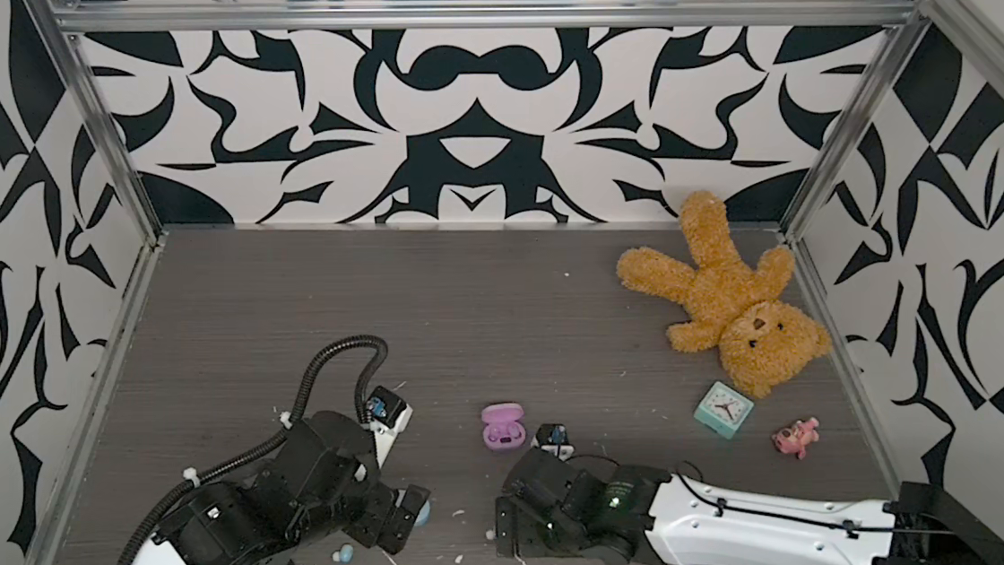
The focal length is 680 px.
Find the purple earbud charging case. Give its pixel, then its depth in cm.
(502, 421), 98.4 cm
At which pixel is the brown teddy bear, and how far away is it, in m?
(766, 341), 0.983 m
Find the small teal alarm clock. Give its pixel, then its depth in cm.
(723, 409), 98.6 cm
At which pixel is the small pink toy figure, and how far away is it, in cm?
(794, 438), 94.8 cm
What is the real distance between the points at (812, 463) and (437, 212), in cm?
73.4
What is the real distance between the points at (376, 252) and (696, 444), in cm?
63.3
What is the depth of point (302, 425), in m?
0.556
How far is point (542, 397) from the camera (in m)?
1.017
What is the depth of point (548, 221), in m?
1.284
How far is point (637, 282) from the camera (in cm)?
110.5
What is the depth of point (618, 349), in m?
1.071
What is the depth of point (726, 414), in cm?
98.2
